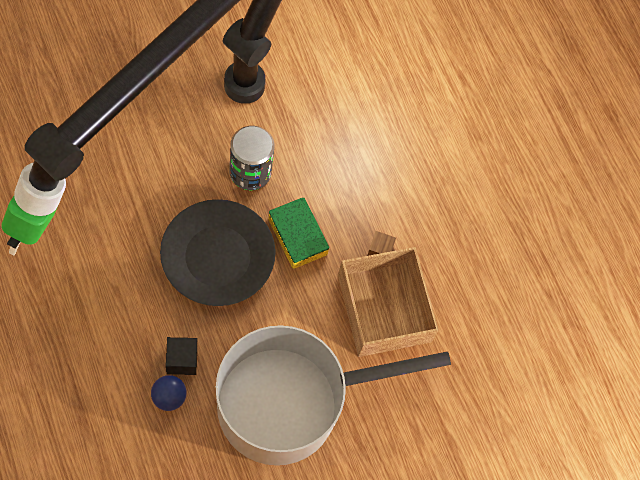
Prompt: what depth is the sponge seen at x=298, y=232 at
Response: 6.4 feet

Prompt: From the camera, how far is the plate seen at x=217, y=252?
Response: 6.4 feet

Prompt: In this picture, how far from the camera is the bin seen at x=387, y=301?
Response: 6.4 feet

